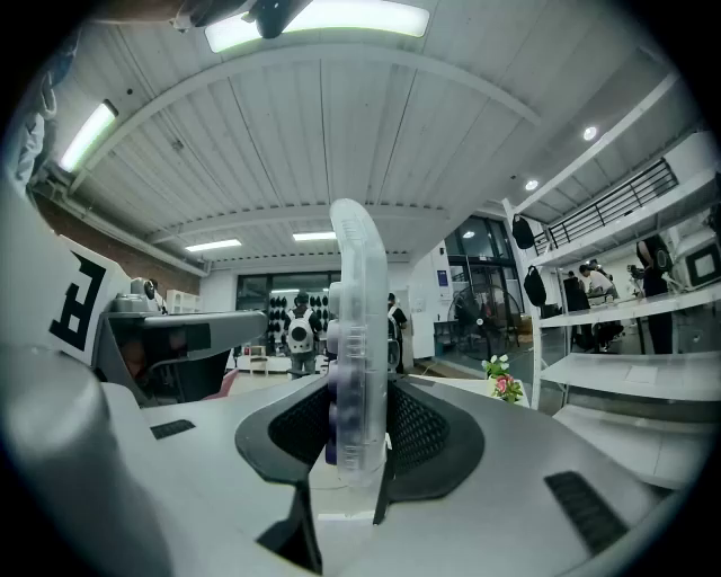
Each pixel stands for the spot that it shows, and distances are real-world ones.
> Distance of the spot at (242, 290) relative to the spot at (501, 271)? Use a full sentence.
The segment joining the spot at (501, 271) and the spot at (242, 290) has a length of 8.43 m.
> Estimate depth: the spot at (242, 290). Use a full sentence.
The distance between the lens and the spot at (242, 290) is 4.10 m.
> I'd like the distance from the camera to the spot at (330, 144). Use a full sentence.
The spot at (330, 144) lies at roughly 1.41 m from the camera.
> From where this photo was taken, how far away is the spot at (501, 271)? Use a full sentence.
The spot at (501, 271) lies at roughly 5.15 m from the camera.
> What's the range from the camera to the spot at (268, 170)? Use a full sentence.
The z-distance from the camera to the spot at (268, 170) is 1.61 m.
